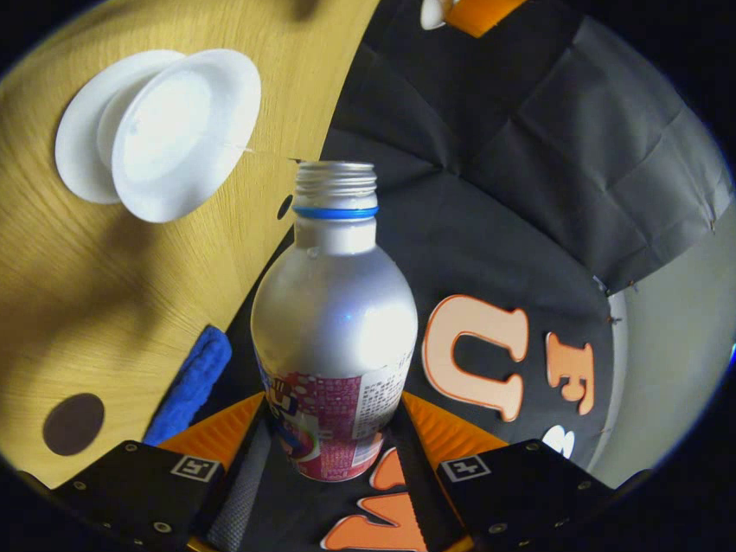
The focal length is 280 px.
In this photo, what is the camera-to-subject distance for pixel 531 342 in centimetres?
59.9

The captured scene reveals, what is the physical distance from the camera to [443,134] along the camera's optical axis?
22.86 inches

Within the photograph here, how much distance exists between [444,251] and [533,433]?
1.906 feet

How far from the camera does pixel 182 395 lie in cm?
29.7

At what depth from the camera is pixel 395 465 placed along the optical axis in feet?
1.259

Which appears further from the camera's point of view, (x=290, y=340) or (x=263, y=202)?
(x=263, y=202)

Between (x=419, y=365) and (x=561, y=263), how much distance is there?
65.6 cm

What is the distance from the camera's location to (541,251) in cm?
72.6

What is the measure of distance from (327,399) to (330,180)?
0.248 feet

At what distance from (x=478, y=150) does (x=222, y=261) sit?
651 mm

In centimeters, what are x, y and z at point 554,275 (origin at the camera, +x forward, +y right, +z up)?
(73.0, 59.5, 0.1)

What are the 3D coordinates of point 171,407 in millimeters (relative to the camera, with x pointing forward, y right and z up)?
(281, -274, -220)

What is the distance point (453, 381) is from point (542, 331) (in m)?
0.347

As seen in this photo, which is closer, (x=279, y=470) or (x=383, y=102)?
(x=279, y=470)

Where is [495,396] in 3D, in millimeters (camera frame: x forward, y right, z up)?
(496, 281, -288)

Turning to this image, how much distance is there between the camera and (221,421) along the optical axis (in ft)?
0.294

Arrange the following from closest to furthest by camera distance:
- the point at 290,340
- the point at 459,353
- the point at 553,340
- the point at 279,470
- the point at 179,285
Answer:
the point at 290,340, the point at 179,285, the point at 279,470, the point at 459,353, the point at 553,340

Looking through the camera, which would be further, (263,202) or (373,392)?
(263,202)

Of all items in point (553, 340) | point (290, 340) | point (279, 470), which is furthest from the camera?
point (553, 340)

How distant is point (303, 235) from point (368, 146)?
25.85 inches

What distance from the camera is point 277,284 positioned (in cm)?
7.9

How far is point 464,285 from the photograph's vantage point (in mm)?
610

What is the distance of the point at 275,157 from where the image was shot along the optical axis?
1.078 feet
